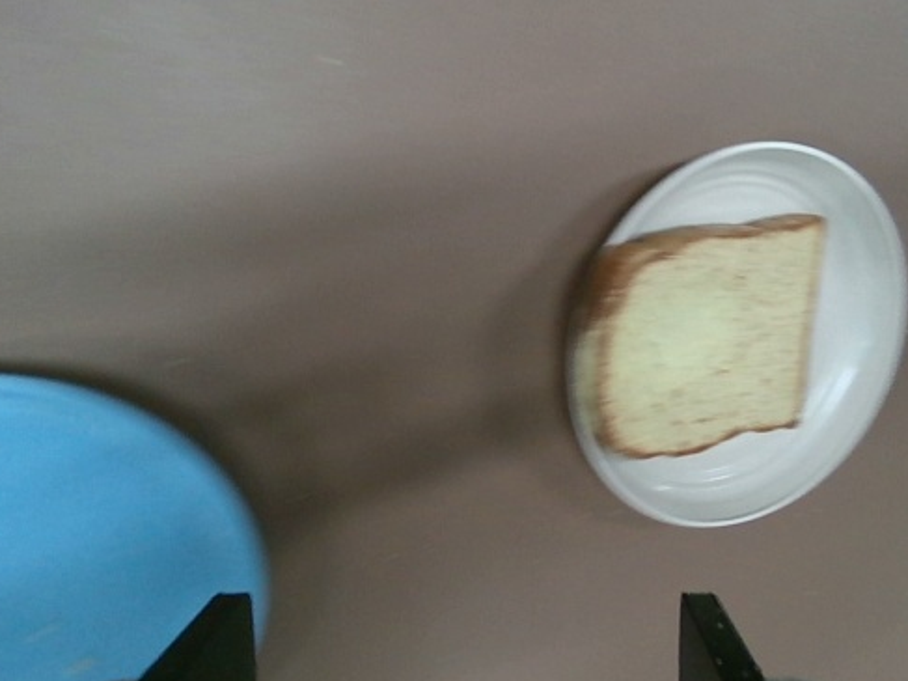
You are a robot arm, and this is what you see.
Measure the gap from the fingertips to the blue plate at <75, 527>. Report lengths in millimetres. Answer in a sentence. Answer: The straight-line distance between the gripper tips and the blue plate at <75, 527> is 209 mm.
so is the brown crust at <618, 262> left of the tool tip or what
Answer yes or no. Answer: no
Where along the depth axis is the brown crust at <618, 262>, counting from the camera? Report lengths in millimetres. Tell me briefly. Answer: The brown crust at <618, 262> sits 322 mm from the camera.
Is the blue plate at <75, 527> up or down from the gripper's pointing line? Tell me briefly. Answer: It's down in the gripper's frame.
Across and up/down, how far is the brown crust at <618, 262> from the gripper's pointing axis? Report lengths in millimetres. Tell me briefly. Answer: Move 56 mm to the right and 80 mm up.
